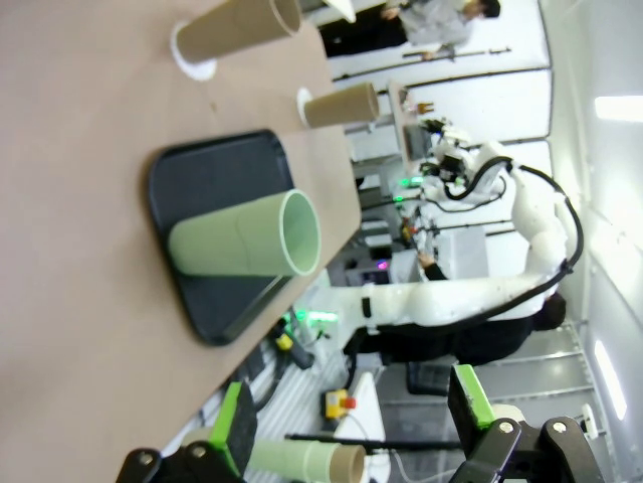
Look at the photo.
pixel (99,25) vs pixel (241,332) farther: Pixel (241,332)
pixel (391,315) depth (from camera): 93.5 centimeters
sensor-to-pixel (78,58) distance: 28.3 centimeters
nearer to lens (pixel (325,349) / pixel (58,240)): Pixel (58,240)
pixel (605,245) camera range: 296.5 centimeters
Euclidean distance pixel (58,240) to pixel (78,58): 19.0 centimeters
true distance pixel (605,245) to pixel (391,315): 340.5 centimeters
